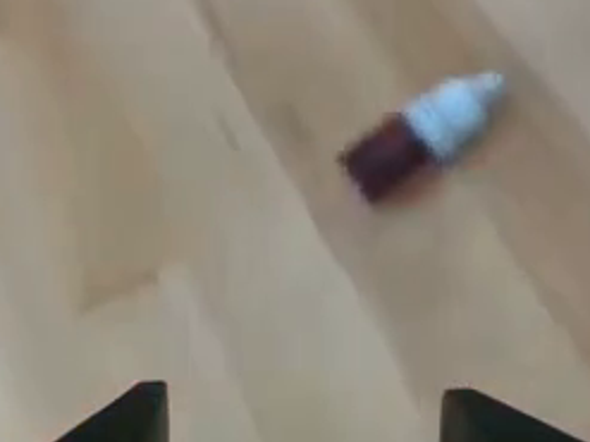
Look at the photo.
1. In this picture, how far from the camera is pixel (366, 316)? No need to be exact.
23 cm
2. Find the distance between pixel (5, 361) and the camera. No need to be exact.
28 cm
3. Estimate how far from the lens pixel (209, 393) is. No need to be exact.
24 cm
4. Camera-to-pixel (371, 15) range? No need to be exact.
25 cm
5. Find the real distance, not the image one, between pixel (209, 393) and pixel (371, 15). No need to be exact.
13 cm
